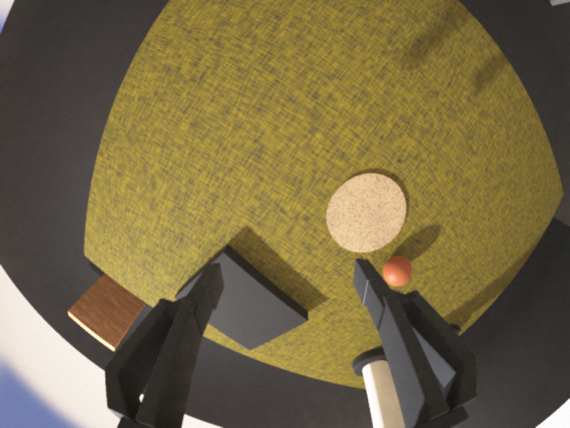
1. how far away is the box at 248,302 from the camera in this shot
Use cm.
28.7 cm
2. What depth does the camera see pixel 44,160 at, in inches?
40.8 in
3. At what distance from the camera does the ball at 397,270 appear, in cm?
24.6 cm
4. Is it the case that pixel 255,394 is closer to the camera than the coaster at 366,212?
no
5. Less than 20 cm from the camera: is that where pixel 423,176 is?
no
